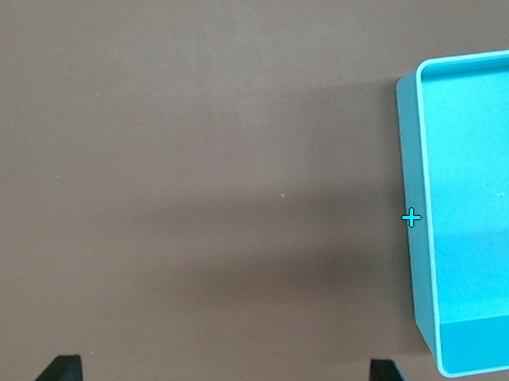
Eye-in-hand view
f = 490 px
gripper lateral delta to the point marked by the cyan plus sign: Right by 7.1 in.
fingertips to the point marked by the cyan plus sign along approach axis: 15.1 in.
